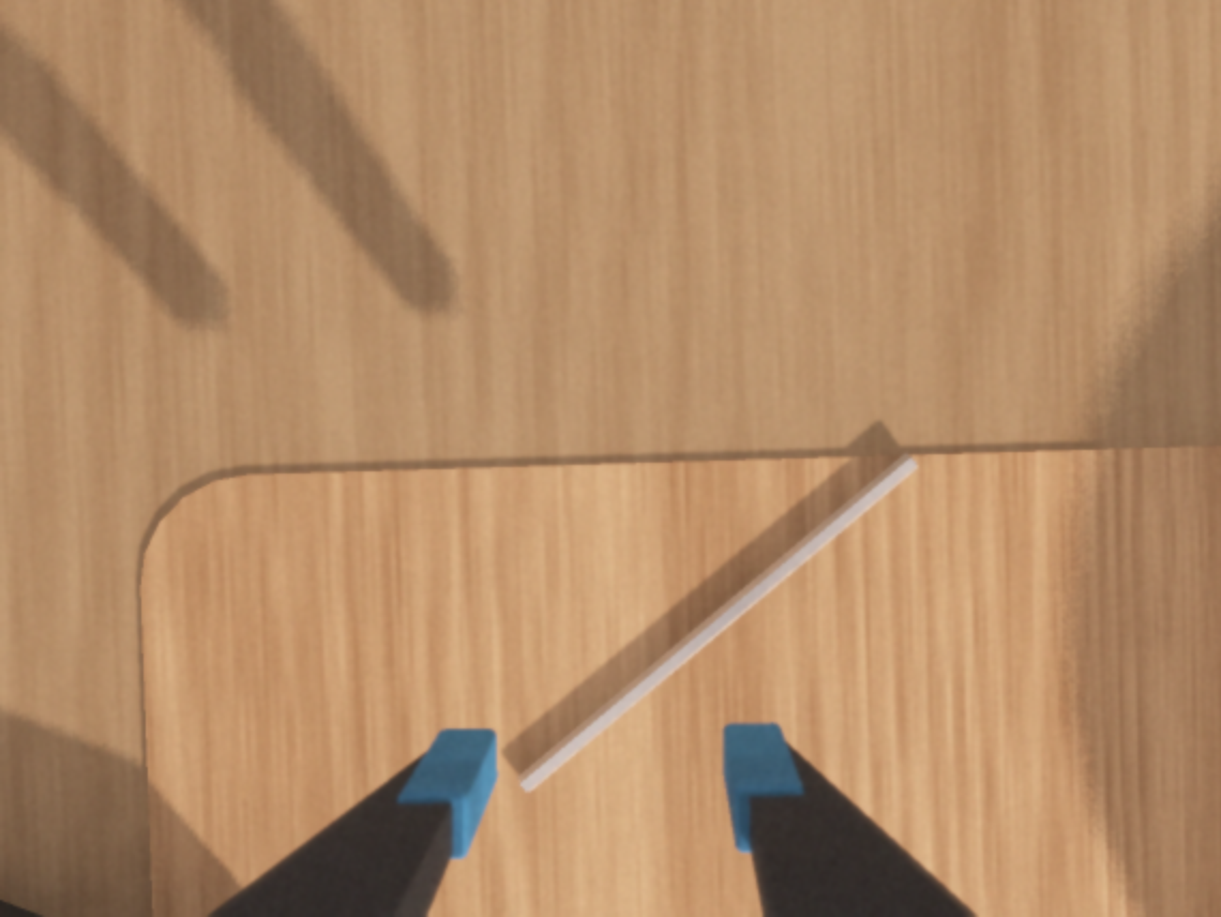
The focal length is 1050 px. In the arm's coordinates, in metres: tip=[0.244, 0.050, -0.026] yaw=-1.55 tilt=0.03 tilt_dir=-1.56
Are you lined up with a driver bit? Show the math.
Driver bit: pixel (716, 622)
Going straight down, the gripper lands at: (613, 674)
Error right in the image ≈ 0.017 m
Error up in the image ≈ 0.009 m
Image right, in the arm's axes = (cos(yaw), sin(yaw)) = (cos(-1.55), sin(-1.55)) = (0.021, -1.000)
Image up, in the arm's axes = (-sin(yaw), cos(yaw)) = (1.000, 0.021)
Move = error right × image right + error up × image up = 0.017 × (0.021, -1.000) + 0.009 × (1.000, 0.021) = (0.009, -0.017) m
New position = tip + move = (0.244, 0.050) + (0.009, -0.017) = (0.253, 0.033) m
Distance to move = √(0.009² + (-0.017)²) = 0.019 m
Lined up (within 0.02 m)? 0.019 < 0.02, so yes
